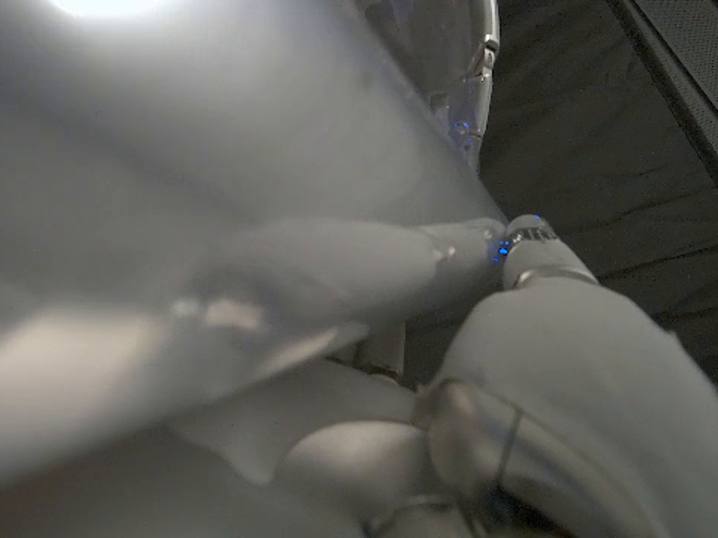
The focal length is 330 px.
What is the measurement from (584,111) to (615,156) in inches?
4.50

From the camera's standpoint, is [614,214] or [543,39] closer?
[614,214]

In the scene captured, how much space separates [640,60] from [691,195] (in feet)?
1.026

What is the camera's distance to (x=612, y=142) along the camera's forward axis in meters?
0.690

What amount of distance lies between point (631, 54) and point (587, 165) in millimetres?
292

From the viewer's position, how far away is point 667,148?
0.672 metres

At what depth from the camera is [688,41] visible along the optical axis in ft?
3.674

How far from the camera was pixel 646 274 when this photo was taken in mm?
599

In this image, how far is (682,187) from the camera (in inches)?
25.30

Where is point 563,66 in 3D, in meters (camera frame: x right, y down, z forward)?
(0.459, -0.420, 0.764)

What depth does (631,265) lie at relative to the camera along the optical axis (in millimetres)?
607

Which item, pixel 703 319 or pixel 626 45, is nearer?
pixel 703 319

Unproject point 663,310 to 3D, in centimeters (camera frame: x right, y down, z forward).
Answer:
(52.7, 6.7, 57.7)

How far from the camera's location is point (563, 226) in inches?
25.37

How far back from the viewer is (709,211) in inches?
24.49

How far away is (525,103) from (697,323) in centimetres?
50.2

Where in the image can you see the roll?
(142, 178)

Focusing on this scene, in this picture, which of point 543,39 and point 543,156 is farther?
point 543,39
